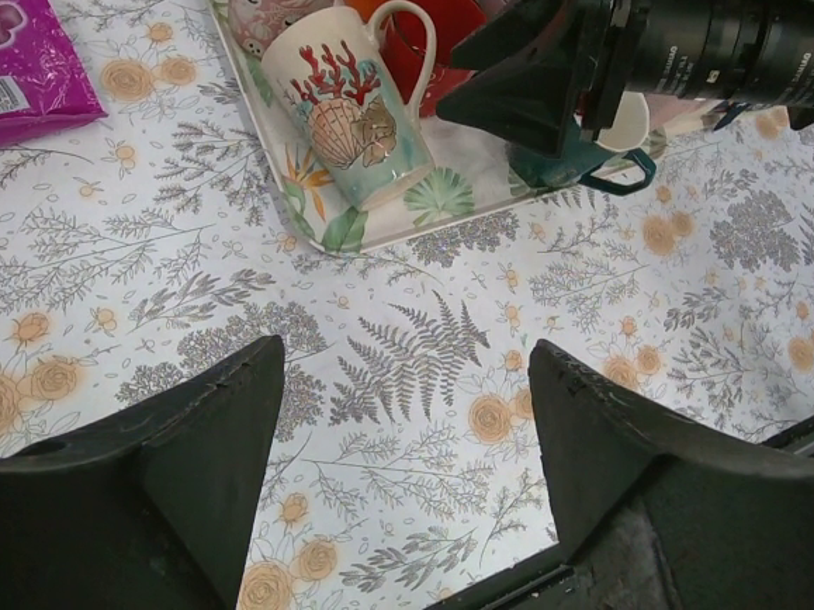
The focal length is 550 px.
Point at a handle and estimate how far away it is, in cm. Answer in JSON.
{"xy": [394, 6], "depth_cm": 42.0}
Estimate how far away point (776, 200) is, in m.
0.683
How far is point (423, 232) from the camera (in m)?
0.490
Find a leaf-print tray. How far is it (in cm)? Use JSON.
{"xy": [471, 184], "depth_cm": 52.2}
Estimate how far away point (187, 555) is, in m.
0.086
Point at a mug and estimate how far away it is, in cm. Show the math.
Pixel: (328, 75)
Edge pixels: (321, 10), (428, 170)
Span in the image = √((428 - 321)² + (170 - 10)²) = 192 px
True span ≈ 14.3 cm
Distance = focal length · true span / span in the image = 550 · 14.3 / 192 = 41.0 cm
